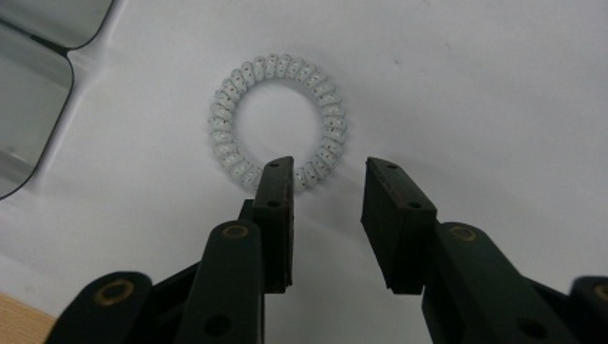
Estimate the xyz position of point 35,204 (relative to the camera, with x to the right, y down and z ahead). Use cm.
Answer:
(-10.7, 1.3, 12.3)

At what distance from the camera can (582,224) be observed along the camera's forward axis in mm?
128

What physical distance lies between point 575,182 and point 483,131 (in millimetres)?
44

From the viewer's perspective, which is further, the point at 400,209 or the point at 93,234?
the point at 93,234

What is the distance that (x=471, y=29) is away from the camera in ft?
0.406

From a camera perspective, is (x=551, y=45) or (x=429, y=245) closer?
(x=429, y=245)

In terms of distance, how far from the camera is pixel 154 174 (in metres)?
0.124

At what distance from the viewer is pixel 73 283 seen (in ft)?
0.411

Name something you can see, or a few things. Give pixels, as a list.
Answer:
- white coil hair tie (278,121)

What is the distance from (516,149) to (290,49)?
0.100m

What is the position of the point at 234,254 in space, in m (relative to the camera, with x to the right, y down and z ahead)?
(-0.014, 0.016, 0.063)

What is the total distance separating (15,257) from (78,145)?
0.171 ft

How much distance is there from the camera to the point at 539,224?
0.127m

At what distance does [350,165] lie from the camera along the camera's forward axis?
0.410ft

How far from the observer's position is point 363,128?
125mm

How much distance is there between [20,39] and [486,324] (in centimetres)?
17.3

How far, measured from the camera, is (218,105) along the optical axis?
0.382ft
